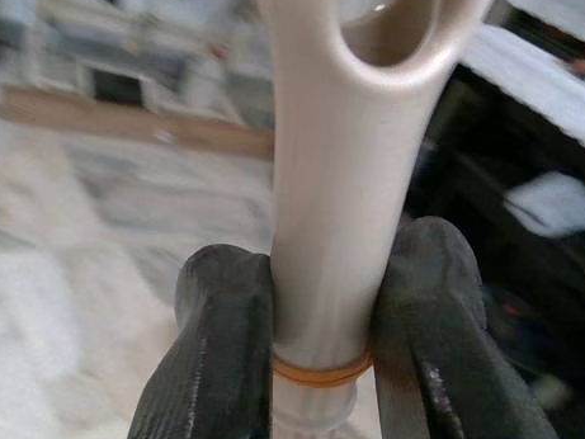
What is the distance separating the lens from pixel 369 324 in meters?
0.10

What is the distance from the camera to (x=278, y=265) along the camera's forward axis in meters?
0.09

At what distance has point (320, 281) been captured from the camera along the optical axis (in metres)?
0.09

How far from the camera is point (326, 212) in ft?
0.25

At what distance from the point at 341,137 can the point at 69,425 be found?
972 millimetres

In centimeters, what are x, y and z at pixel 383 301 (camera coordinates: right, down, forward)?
(1.5, 1.4, 8.8)

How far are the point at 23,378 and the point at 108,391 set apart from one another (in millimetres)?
149

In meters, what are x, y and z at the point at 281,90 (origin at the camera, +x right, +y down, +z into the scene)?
(-0.002, -0.017, 0.070)

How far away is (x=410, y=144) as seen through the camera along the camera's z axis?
7.4cm

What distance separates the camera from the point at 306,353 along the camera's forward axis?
0.10m

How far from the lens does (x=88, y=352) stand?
994mm

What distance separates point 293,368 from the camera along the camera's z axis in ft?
0.32

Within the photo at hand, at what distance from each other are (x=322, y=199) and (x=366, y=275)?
0.02 metres

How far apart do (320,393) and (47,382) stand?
968 millimetres

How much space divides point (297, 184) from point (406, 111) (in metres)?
0.02

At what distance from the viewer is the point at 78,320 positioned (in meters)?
1.04

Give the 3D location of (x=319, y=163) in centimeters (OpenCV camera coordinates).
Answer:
(0.4, -0.8, 7.3)
